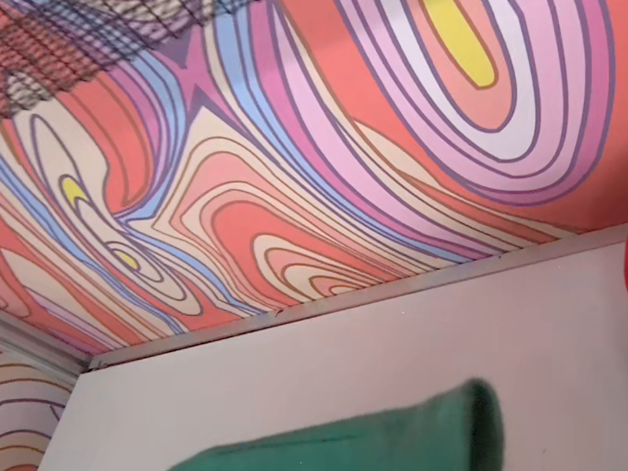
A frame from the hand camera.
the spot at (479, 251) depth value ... 570 mm
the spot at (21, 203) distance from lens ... 692 mm
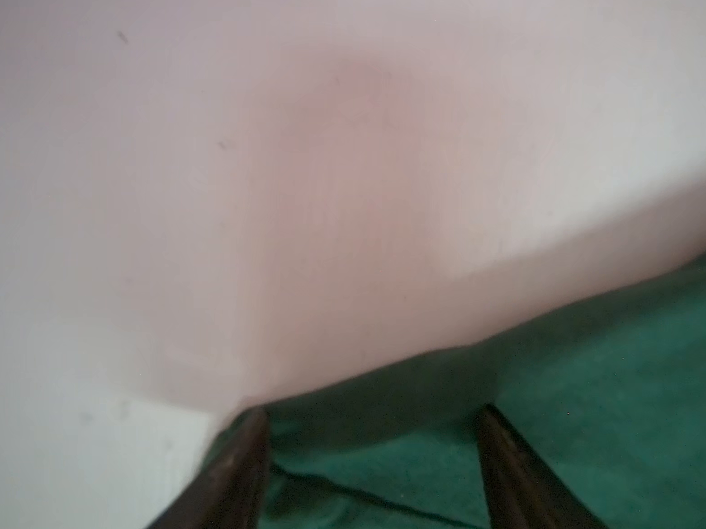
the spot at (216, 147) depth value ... 94 mm
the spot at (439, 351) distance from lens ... 97 mm
